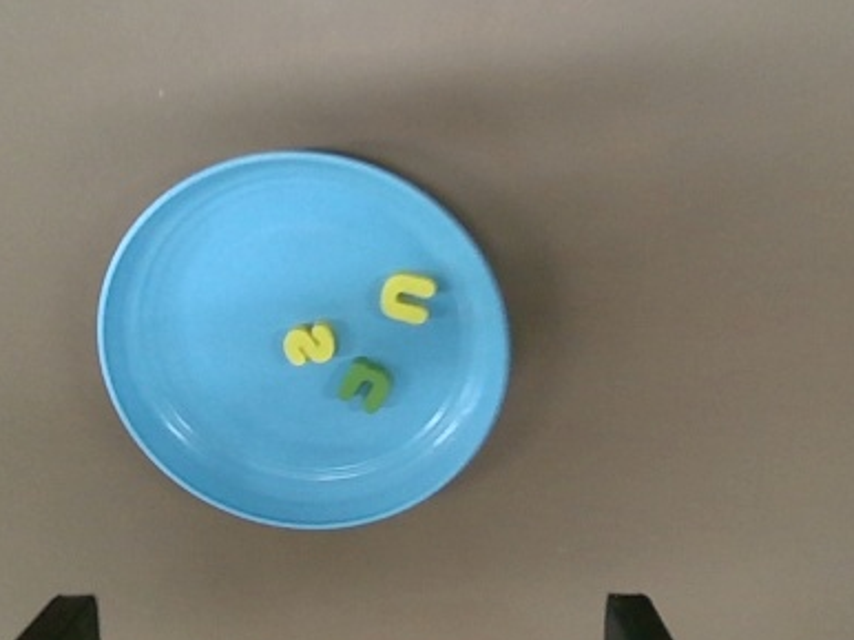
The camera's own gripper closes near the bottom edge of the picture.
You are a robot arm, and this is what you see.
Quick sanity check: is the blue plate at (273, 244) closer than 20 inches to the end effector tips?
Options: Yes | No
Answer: Yes
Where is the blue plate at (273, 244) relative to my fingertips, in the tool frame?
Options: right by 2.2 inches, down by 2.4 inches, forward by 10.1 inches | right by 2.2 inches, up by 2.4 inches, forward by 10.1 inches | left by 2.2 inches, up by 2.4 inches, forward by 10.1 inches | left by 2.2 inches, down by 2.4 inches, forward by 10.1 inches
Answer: left by 2.2 inches, up by 2.4 inches, forward by 10.1 inches
